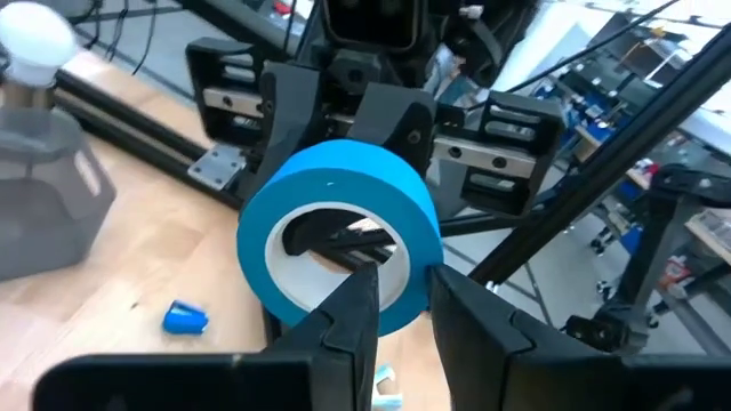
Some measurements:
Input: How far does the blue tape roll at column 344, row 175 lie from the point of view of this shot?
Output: Looks like 9.6 centimeters.
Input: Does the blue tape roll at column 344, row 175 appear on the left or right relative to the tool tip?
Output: Should be left.
